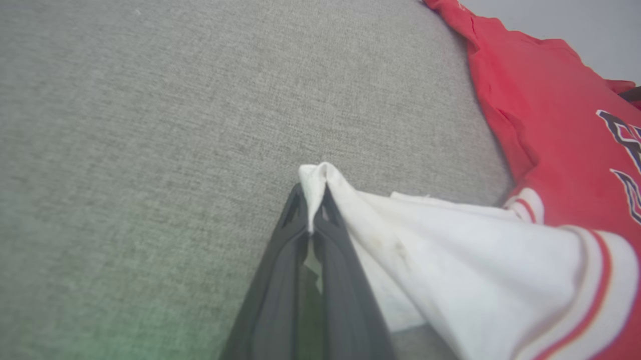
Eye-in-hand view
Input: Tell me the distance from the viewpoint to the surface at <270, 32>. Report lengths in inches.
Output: Approximately 5in.
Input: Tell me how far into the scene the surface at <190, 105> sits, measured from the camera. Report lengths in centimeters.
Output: Approximately 11cm.
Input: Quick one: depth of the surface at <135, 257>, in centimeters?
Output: Approximately 8cm.
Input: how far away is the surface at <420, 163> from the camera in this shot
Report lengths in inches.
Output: Approximately 5in.
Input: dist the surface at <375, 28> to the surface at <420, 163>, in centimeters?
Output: Approximately 10cm.
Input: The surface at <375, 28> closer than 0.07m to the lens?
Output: No.
